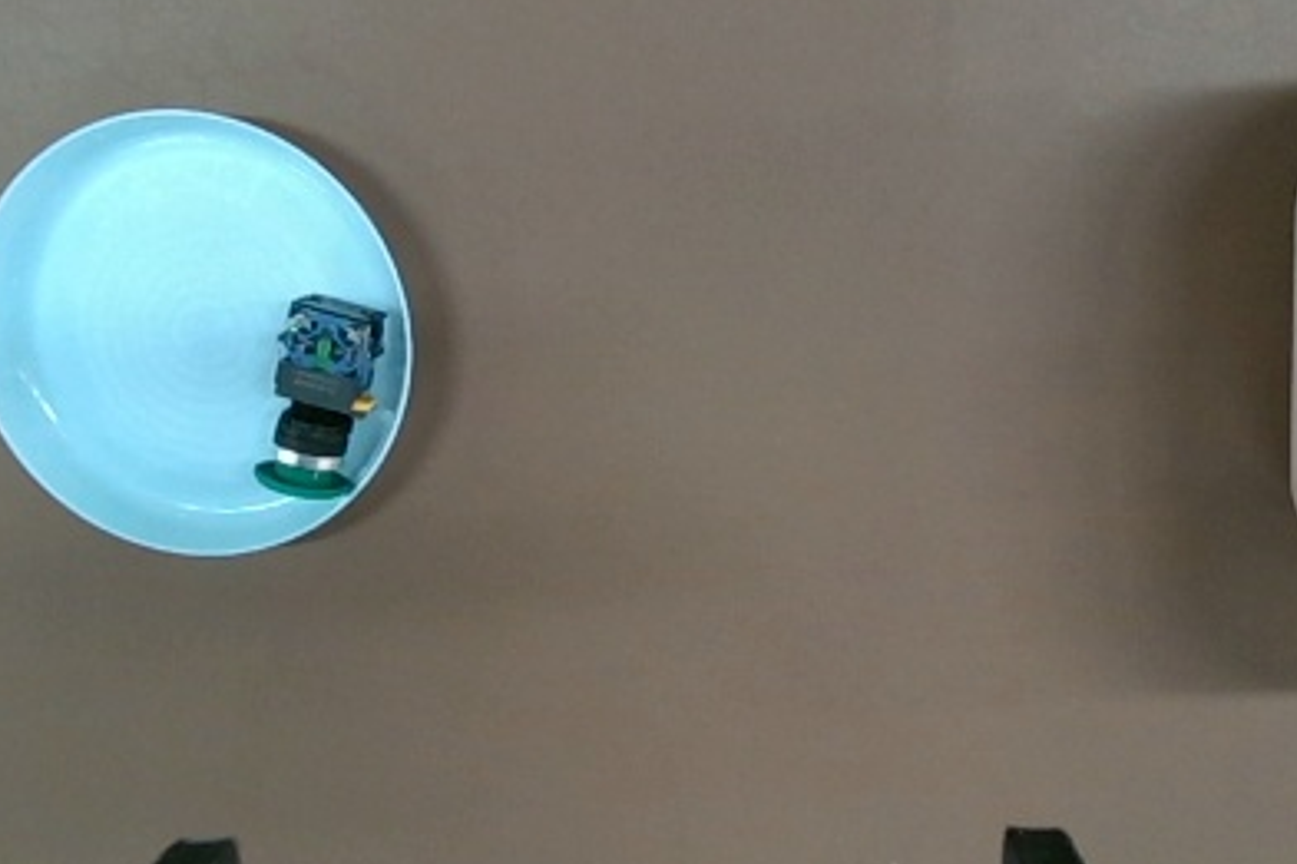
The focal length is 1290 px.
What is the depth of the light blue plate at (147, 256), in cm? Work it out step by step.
True size ~ 18.2 cm
Edges: (41, 481), (338, 184)
Apparent size = sqrt((338 - 41)**2 + (481 - 184)**2) = 420 px
Depth = focal length * true size / apparent size = 1290 * 18.2 / 420 = 55.9 cm
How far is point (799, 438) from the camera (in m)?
0.535
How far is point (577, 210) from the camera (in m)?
0.520
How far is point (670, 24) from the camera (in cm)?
50.4
